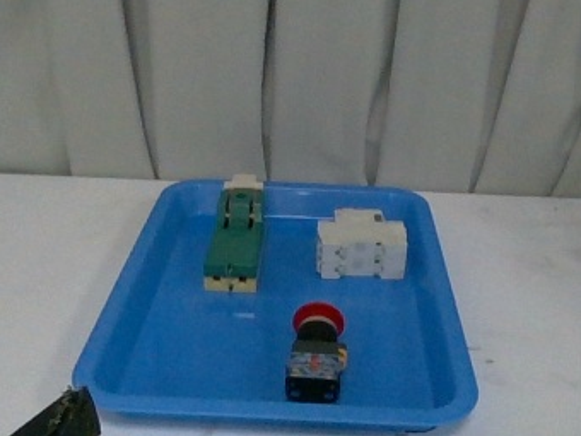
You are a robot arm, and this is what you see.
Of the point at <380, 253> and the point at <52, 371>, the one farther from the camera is the point at <380, 253>.
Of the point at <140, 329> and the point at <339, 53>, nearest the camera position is the point at <140, 329>.
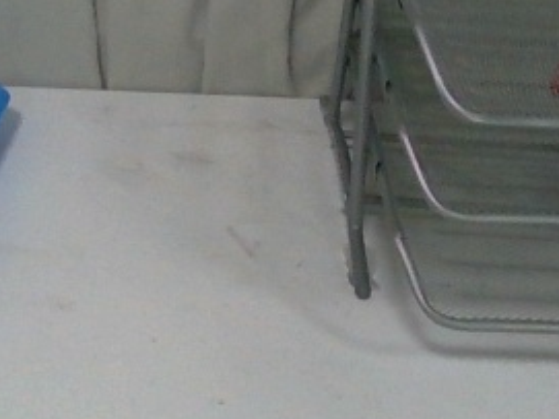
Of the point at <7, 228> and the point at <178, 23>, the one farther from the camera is the point at <178, 23>.
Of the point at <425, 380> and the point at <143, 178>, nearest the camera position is the point at <425, 380>.
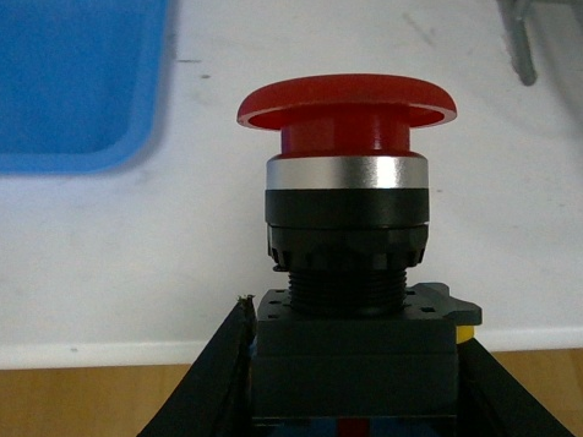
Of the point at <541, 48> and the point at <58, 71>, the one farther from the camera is the point at <541, 48>.
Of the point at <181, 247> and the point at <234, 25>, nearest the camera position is the point at <181, 247>.
